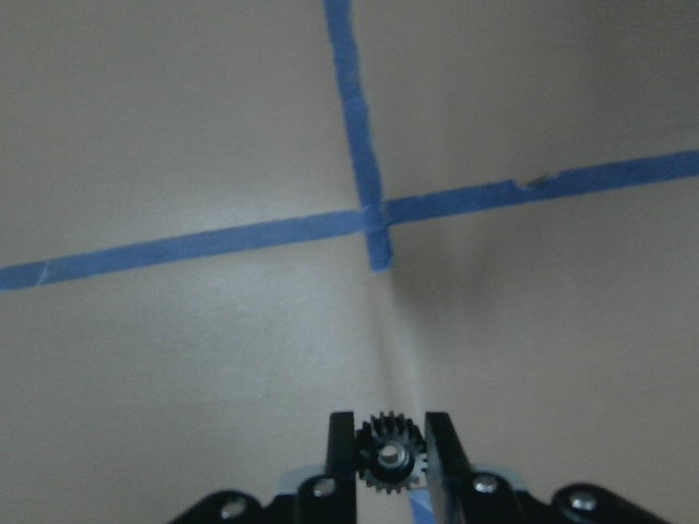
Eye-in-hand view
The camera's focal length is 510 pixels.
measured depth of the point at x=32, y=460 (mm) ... 234
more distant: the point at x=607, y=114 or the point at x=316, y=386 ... point at x=316, y=386
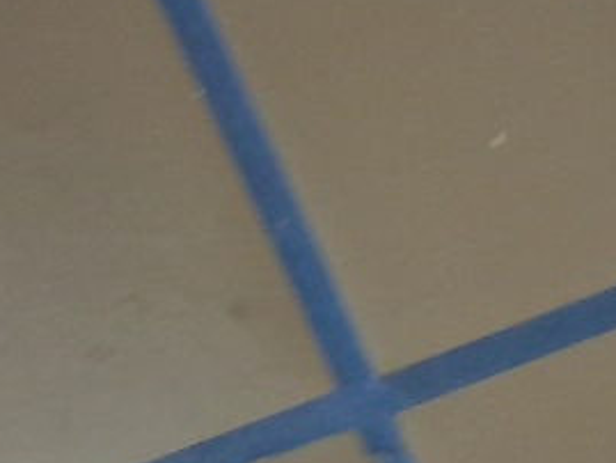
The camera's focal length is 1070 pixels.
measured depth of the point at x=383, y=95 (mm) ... 243
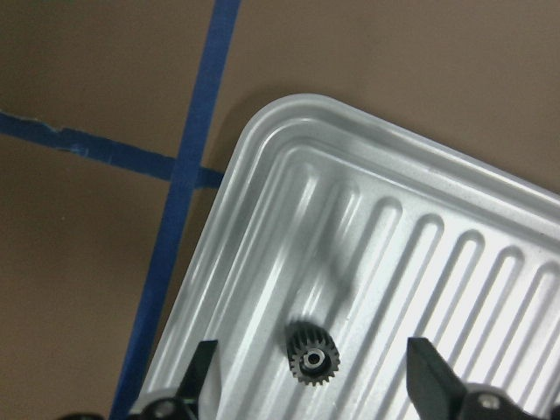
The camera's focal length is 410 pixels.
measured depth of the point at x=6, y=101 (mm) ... 163
